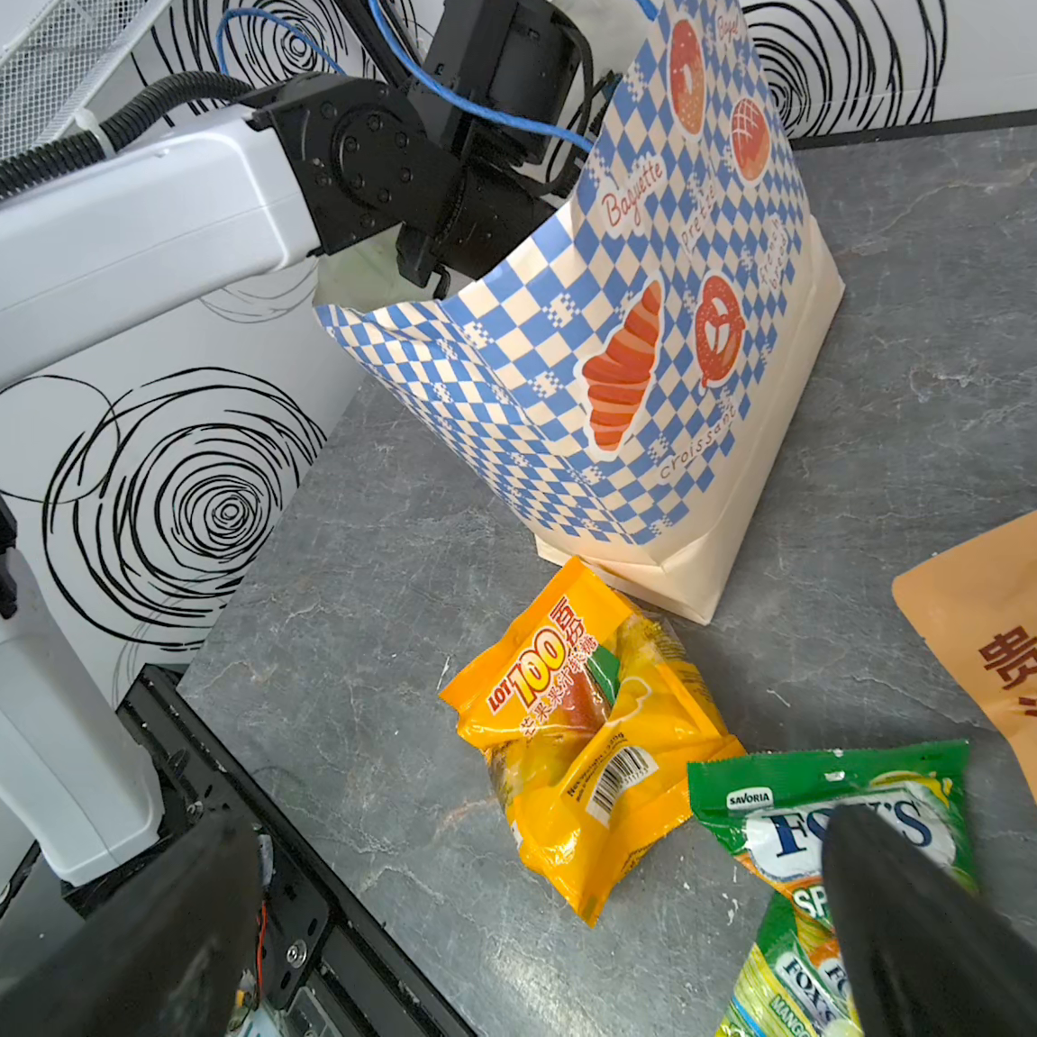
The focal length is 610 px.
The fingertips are 30.5 cm off the table.
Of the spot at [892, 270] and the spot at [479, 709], the spot at [479, 709] is higher.
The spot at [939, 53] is 3.0 cm above the table.
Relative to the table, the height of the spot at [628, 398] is 18.6 cm.
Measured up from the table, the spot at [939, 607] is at 4.6 cm.
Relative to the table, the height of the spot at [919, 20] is 5.8 cm.
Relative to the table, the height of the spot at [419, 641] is 0.0 cm.
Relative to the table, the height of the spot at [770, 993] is 6.9 cm.
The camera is 39.9 cm above the table.
